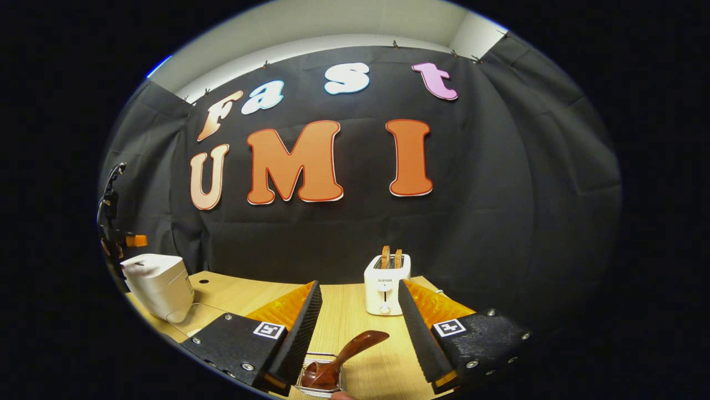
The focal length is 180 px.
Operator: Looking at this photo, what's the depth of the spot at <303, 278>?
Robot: 72.7 cm
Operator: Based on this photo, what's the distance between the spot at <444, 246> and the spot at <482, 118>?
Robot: 73.3 cm
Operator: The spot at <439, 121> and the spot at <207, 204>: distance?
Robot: 123.4 cm
